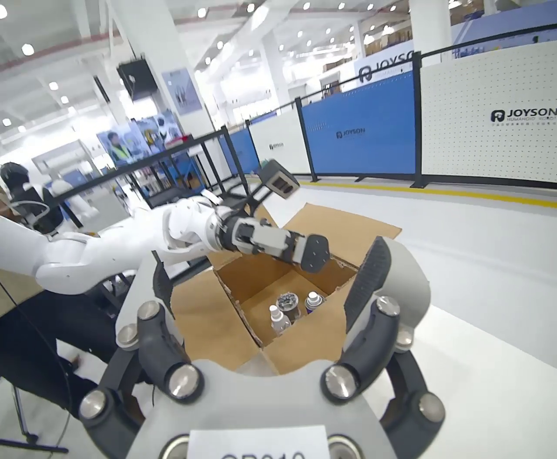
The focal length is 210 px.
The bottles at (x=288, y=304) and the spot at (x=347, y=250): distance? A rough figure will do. approx. 19cm
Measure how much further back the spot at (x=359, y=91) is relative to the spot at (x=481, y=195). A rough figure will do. approx. 47cm
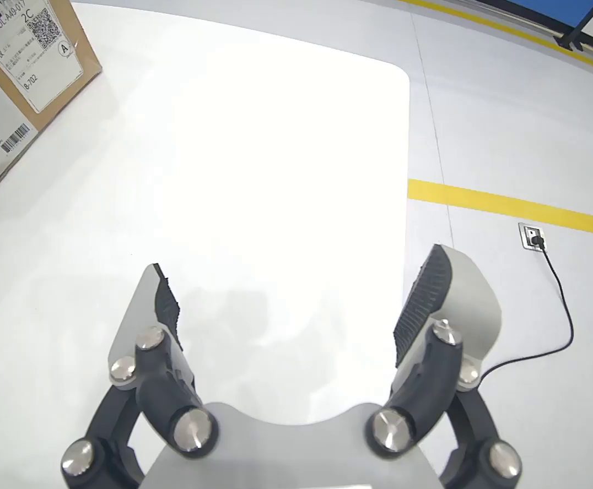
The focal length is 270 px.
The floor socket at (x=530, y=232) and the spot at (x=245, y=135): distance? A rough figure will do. approx. 120cm
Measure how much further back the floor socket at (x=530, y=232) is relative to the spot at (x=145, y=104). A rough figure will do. approx. 70cm
